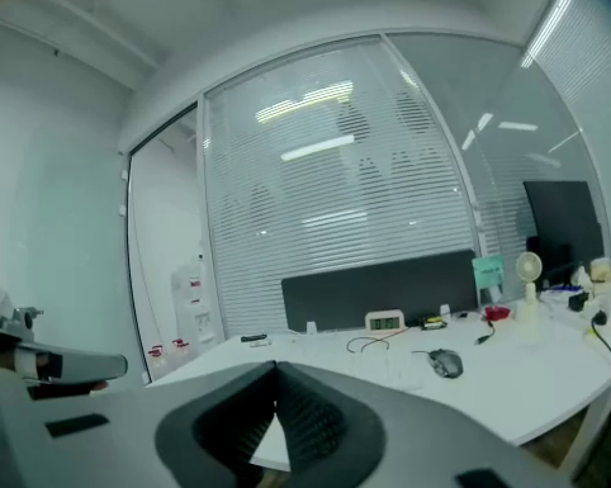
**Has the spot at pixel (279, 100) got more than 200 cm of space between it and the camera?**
no

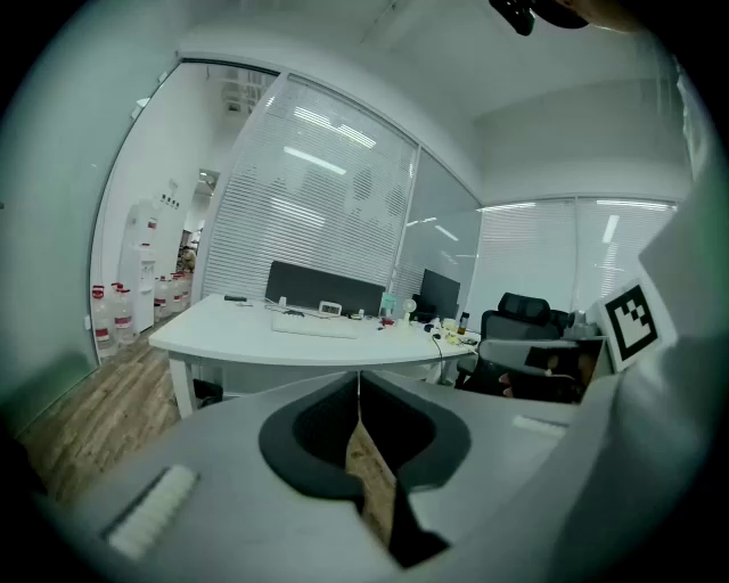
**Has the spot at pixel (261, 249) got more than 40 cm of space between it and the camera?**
yes

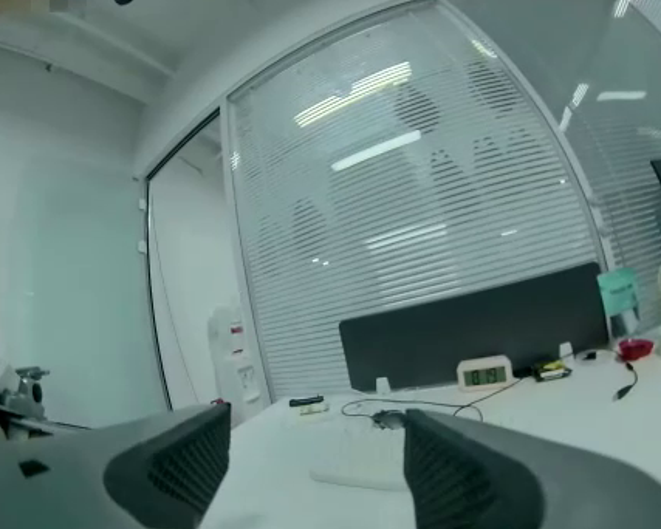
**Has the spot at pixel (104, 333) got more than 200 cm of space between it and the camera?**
no

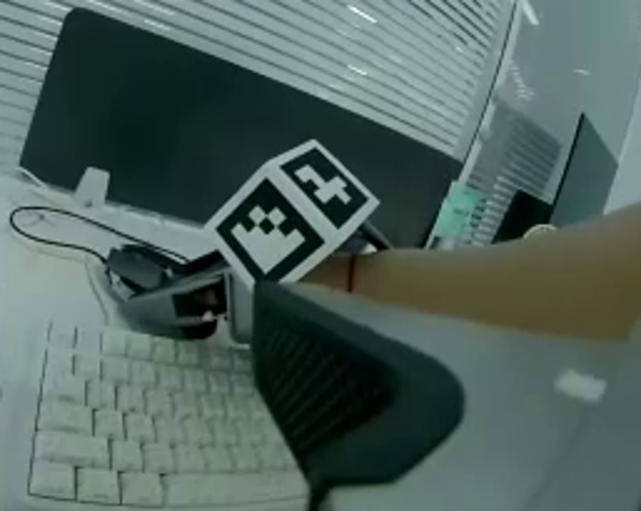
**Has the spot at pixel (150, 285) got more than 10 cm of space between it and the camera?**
yes

